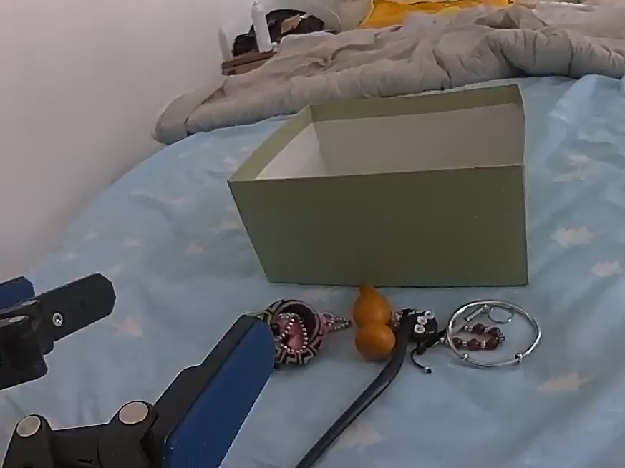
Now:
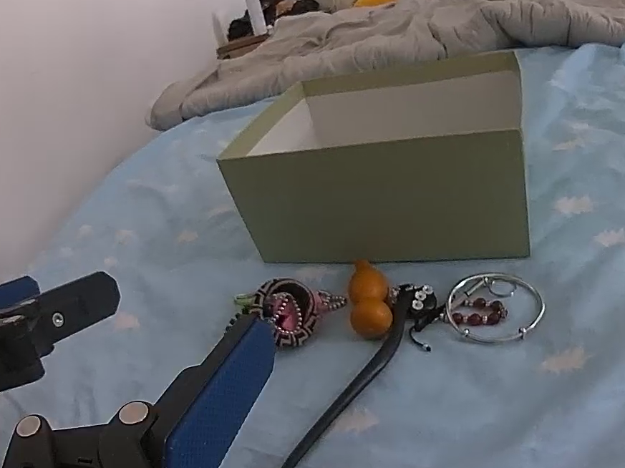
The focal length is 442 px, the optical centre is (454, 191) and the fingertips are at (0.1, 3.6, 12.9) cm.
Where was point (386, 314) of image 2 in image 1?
[389, 337]
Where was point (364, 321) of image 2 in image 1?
[368, 343]
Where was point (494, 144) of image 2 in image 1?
[496, 178]
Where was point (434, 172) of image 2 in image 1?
[438, 202]
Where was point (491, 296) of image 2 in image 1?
[489, 323]
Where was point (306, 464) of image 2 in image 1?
out of view
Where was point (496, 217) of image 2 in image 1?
[496, 246]
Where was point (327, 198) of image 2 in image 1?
[335, 223]
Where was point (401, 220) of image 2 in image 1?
[405, 247]
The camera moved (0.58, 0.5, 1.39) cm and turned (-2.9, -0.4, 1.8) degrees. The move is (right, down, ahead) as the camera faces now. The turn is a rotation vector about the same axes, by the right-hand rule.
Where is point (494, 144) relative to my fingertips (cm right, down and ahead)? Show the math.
Match in image 1: (496, 178)
Lens distortion: small
With the camera's turn undone = (496, 178) rotated by (2.9, 0.4, -1.8) degrees = (498, 154)
Parallax in y = 154 − 144 = 10 px
Pixels from centre = 154 − 191 = -37 px
Depth = (focal length × move down − pixels from centre × move ahead) ÷ parallax = (442 × 0.5 − (-37) × 1.39) ÷ 10 = (221 − (-51.43)) ÷ 10 = 272.43 ÷ 10 = 27.2 cm
Right of the camera = (x − centre x) × depth ÷ focal length = (494 − 454) × 27.2 ÷ 442 = 2.5 cm
Down from the camera = (y − centre y) × depth ÷ focal length = (144 − 191) × 27.2 ÷ 442 = -2.9 cm
From the fingertips = (right, down, depth) − fingertips = (2.5, -2.9, 27.2) − (0.1, 3.6, 12.9) = (2.4, -6.5, 14.3) cm
Between the fingers? no
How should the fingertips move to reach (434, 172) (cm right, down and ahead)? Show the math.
Match in image 1: (438, 202)
Lens distortion: small
With the camera's turn undone = (438, 202) rotated by (2.9, 0.4, -1.8) degrees = (441, 180)
Parallax in y = 180 − 172 = 8 px, too small to triangulate
Depth by eye ≈ 29.0 cm
Right of the camera = (x − centre x) × depth ÷ focal length = (434 − 454) × 29.0 ÷ 442 = -1.3 cm
Down from the camera = (y − centre y) × depth ÷ focal length = (172 − 191) × 29.0 ÷ 442 = -1.2 cm
From the fingertips = (right, down, depth) − fingertips = (-1.3, -1.2, 29.0) − (0.1, 3.6, 12.9) = (-1.4, -4.8, 16.1) cm
Between the fingers? no
